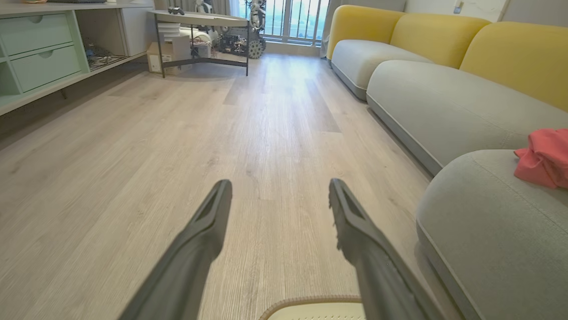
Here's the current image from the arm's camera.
distance camera the surface at (444, 290)
(Unit: cm) Round it. Reply in plain English. Answer: Roughly 61cm from the viewpoint.
distance camera the surface at (410, 220)
(Unit: cm) Round it. Reply in plain English. Answer: Roughly 83cm from the viewpoint.
distance camera the surface at (351, 3)
(Unit: cm) Round it. Reply in plain English. Answer: Roughly 313cm from the viewpoint.
distance camera the surface at (314, 171)
(Unit: cm) Round it. Reply in plain English. Answer: Roughly 105cm from the viewpoint.
distance camera the surface at (534, 66)
(Unit: cm) Round it. Reply in plain English. Answer: Roughly 113cm from the viewpoint.
